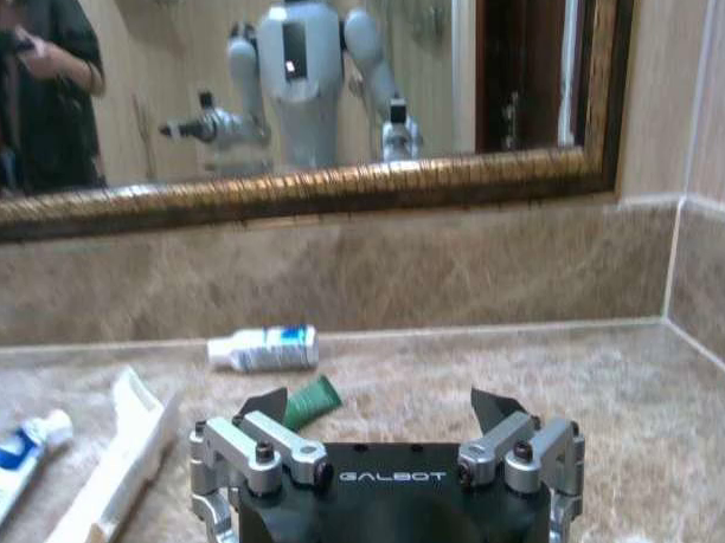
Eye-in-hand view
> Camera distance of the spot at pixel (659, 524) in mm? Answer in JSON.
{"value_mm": 280}
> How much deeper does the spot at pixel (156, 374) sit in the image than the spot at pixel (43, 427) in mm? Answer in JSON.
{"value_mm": 132}
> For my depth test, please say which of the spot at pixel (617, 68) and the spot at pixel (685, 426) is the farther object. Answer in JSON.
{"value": "spot at pixel (617, 68)"}
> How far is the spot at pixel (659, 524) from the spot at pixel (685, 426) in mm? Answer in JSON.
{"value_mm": 118}
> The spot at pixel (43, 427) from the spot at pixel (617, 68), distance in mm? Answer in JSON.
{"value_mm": 695}
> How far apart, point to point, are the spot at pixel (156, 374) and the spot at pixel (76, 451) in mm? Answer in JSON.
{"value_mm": 123}
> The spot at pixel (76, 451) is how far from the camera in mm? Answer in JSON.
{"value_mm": 399}
